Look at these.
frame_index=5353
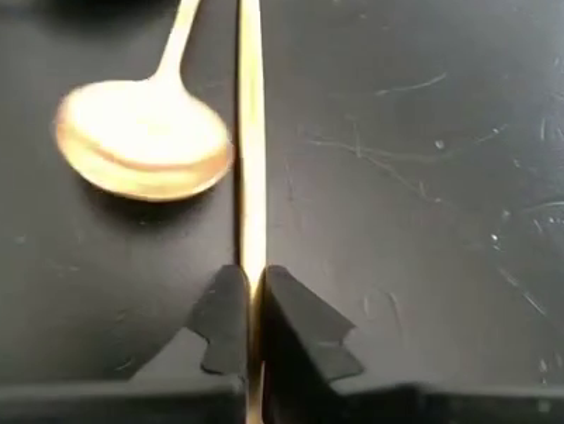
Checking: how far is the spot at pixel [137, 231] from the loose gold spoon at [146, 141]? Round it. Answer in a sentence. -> I'd say 2 centimetres.
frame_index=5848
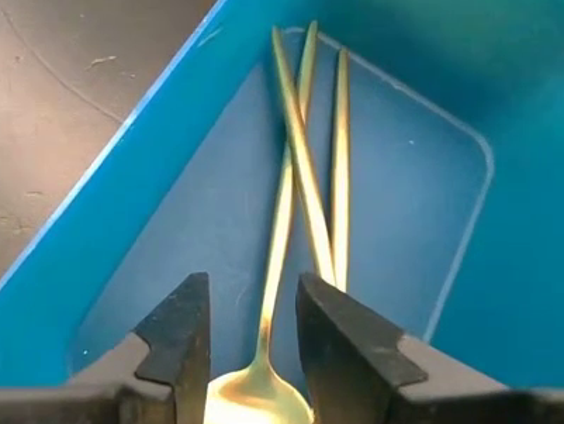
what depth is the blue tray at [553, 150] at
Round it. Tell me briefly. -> Around 19 centimetres.
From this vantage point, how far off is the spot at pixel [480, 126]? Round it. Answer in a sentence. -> The depth is 21 centimetres.
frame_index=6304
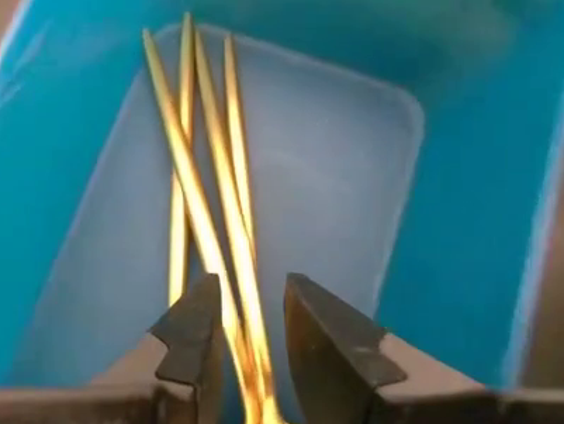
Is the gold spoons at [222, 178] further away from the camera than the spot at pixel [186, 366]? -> Yes.
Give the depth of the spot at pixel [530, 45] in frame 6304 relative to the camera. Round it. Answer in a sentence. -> The spot at pixel [530, 45] in frame 6304 sits about 14 centimetres away.
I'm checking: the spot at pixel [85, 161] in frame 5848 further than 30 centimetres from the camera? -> No.
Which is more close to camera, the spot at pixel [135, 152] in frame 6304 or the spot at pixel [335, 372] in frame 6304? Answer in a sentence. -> It looks like the spot at pixel [335, 372] in frame 6304 is nearer.
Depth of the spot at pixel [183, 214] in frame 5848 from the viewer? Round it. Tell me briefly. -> Looks like 16 centimetres.
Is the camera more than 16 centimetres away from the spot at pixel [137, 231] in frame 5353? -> No.
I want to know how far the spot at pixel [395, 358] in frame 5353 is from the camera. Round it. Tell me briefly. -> 7 centimetres or so.
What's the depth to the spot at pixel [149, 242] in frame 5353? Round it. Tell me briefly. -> Close to 10 centimetres.
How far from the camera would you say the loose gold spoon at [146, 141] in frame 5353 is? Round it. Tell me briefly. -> Depth: 10 centimetres.
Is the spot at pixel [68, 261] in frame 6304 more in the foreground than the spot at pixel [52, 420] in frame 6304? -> No.
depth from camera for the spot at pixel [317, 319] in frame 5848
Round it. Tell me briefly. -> Around 9 centimetres.
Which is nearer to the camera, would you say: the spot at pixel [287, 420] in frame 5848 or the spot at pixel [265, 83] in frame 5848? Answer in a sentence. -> The closer one is the spot at pixel [287, 420] in frame 5848.
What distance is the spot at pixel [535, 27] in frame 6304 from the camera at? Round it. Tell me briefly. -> 14 centimetres or so.
